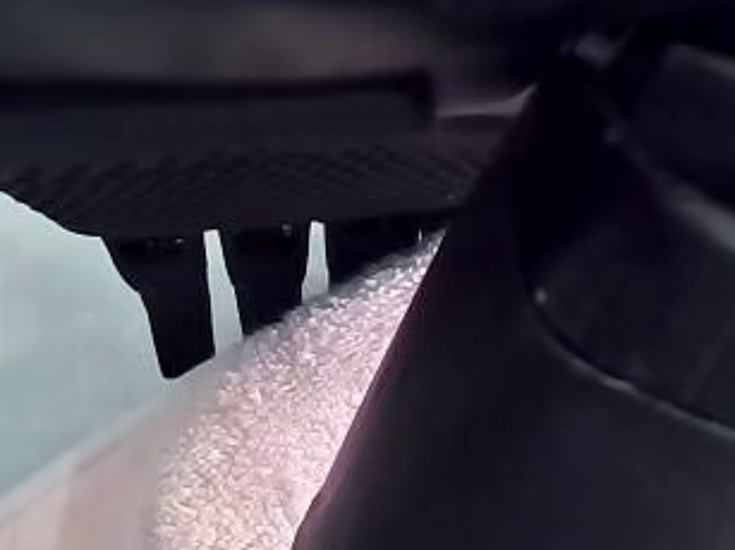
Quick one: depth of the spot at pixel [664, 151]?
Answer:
1.9 inches
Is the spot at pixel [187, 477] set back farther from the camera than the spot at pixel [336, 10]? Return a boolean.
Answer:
true
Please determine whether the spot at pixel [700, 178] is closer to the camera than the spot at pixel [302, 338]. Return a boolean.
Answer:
true
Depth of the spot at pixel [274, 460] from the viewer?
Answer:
6.3 inches
